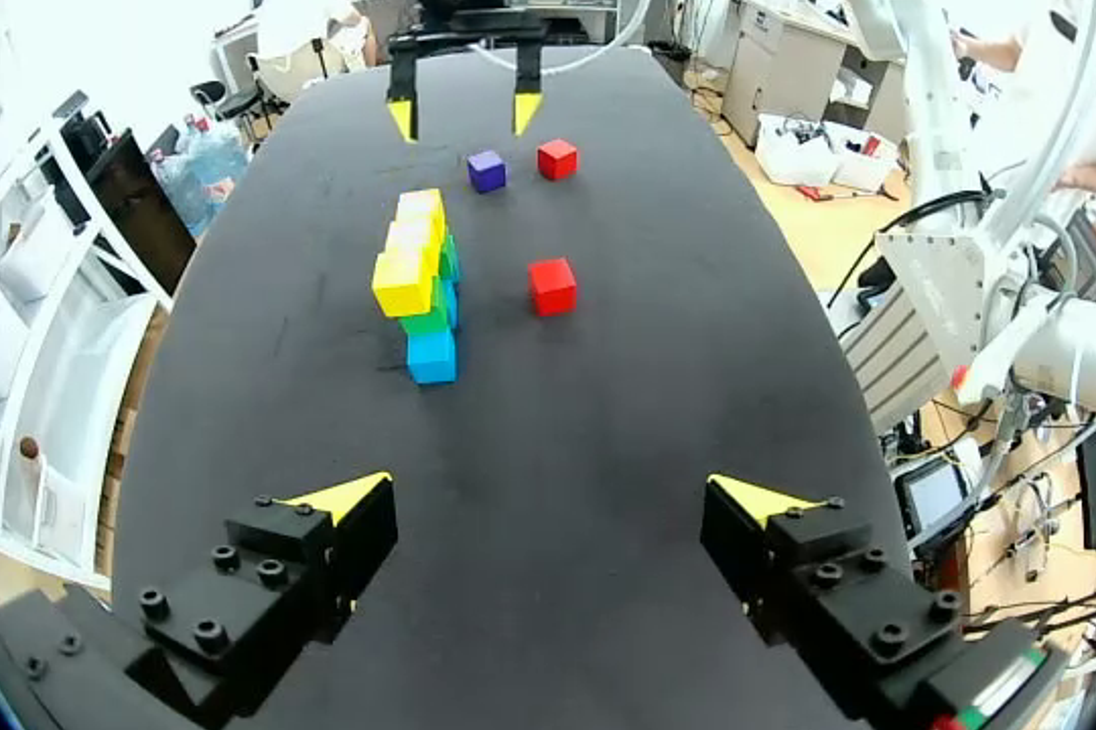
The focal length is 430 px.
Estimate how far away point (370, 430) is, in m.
0.288
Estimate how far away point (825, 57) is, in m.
1.396
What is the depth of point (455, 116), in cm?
53.6
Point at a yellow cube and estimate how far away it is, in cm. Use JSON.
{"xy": [402, 284], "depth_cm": 25.0}
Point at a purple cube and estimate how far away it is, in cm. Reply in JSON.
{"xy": [490, 173], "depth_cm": 41.7}
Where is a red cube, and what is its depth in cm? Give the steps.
Position in the image: (553, 280)
Opposite edges: (549, 261), (558, 313)
Span in the image = √((558 − 549)² + (313 − 261)²) = 53 px
Real span ≈ 4.1 cm
Depth = focal length × real span / span in the image = 430 × 4.1 / 53 = 33.3 cm
